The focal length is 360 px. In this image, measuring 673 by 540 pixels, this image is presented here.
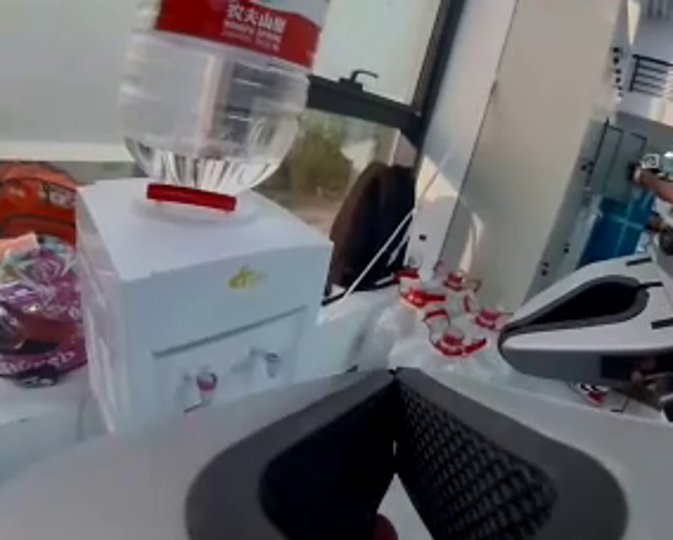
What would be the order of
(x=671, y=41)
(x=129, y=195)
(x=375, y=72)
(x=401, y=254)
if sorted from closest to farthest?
(x=129, y=195), (x=375, y=72), (x=401, y=254), (x=671, y=41)

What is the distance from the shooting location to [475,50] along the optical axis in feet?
4.147

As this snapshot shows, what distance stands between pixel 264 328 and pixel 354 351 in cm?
89.9

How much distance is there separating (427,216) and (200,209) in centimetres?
124.5

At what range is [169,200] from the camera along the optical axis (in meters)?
0.421

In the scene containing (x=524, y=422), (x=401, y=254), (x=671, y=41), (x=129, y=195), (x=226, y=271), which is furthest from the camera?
(x=671, y=41)

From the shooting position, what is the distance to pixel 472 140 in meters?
1.362

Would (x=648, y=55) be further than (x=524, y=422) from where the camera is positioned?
Yes

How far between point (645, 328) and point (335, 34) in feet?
3.925

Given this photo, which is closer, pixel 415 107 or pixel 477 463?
pixel 477 463

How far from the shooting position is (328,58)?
1047mm

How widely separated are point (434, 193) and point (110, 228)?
134.7 cm

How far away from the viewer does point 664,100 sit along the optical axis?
15.130 feet

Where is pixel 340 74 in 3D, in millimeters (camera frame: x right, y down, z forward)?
(-4, -671, 1116)

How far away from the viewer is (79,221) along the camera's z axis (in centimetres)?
49.4

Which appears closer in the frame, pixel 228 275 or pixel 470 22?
pixel 228 275

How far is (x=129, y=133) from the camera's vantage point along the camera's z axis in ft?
1.289

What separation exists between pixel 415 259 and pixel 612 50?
118.9 cm

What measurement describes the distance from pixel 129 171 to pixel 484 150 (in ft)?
4.193

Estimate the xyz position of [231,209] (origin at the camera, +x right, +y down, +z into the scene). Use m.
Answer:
(-0.134, -0.073, 0.446)

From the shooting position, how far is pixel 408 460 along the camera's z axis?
0.103 metres

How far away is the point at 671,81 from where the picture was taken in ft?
14.422

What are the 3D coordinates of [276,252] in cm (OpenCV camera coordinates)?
(-7.9, -2.2, 47.0)
